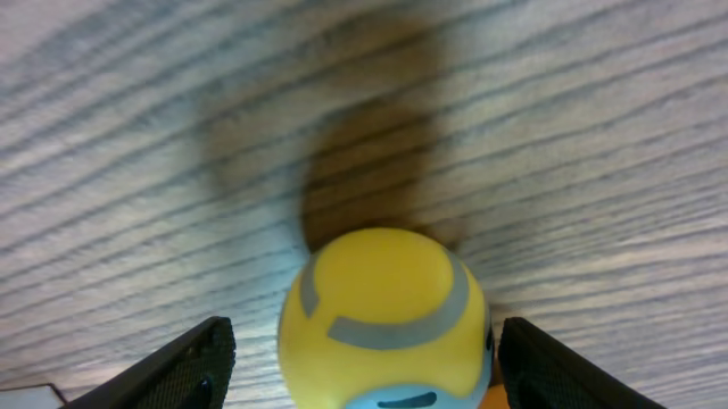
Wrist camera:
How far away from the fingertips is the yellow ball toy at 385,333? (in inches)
Approximately 0.7 in
